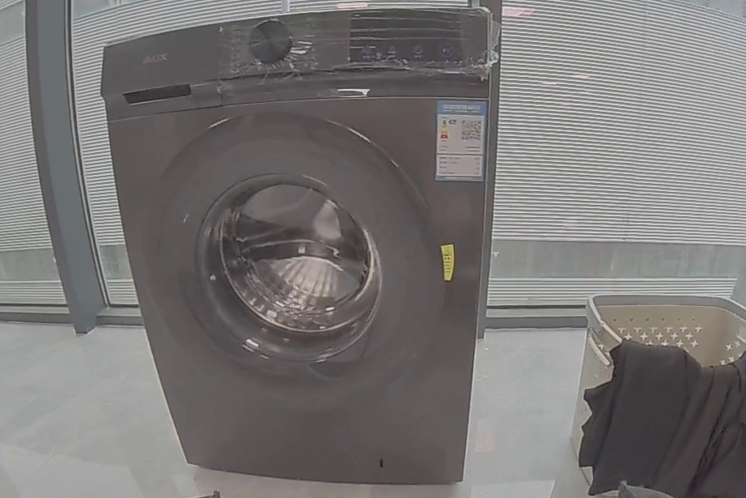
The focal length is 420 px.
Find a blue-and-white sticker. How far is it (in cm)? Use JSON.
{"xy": [462, 118], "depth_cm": 53.6}
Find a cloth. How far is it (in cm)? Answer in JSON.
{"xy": [672, 425], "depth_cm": 60.4}
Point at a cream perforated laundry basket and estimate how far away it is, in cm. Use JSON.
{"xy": [715, 329], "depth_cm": 83.1}
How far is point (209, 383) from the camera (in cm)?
70.6
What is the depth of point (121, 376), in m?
1.12
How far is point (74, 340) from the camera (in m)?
1.30
